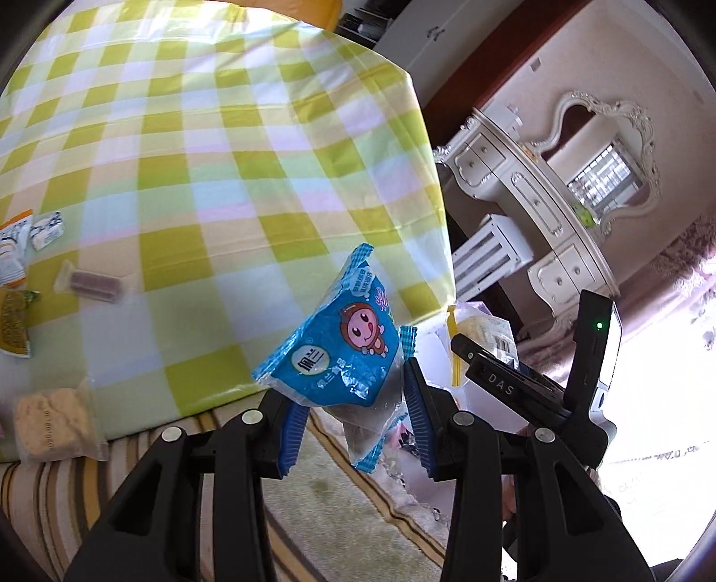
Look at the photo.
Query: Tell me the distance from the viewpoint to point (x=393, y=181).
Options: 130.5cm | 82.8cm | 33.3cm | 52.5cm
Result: 33.3cm
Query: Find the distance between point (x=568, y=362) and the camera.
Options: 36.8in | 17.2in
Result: 36.8in
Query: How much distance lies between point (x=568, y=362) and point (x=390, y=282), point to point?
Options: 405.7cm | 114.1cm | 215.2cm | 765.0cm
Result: 114.1cm
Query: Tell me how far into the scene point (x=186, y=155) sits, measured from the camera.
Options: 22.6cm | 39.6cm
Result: 22.6cm
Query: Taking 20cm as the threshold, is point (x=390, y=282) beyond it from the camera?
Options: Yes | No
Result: Yes
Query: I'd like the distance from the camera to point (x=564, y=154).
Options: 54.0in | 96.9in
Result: 96.9in
